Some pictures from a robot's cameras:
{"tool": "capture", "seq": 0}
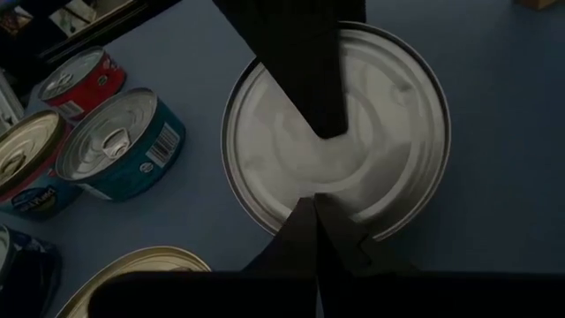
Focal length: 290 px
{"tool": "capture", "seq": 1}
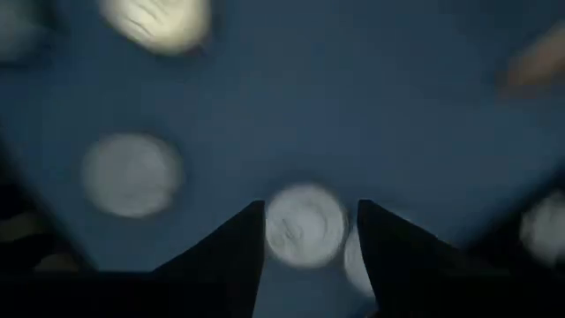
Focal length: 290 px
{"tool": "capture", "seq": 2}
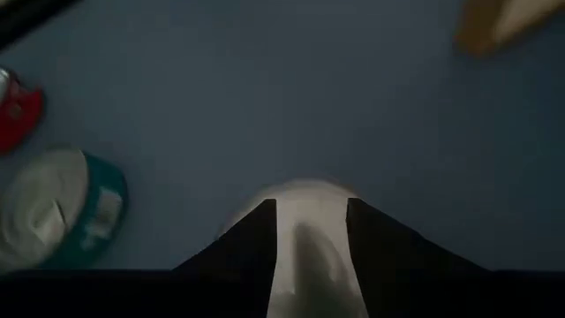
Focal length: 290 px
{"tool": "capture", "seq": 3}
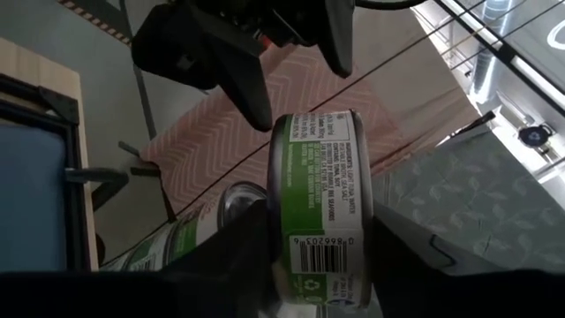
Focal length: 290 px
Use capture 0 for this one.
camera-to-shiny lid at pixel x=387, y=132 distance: 110 millimetres
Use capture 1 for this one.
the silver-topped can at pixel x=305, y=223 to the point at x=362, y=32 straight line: 214 millimetres
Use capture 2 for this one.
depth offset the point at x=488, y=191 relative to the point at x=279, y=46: -80 millimetres
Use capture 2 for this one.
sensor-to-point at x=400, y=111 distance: 172 millimetres
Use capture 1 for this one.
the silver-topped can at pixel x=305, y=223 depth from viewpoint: 287 millimetres
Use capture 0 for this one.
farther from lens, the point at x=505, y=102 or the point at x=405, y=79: the point at x=505, y=102
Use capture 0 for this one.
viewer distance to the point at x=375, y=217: 105 millimetres
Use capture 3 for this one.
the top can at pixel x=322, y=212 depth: 92 millimetres
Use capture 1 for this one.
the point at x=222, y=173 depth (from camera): 314 millimetres
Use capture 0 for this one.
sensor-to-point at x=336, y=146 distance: 116 millimetres
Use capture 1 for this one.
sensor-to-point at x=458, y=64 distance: 316 millimetres
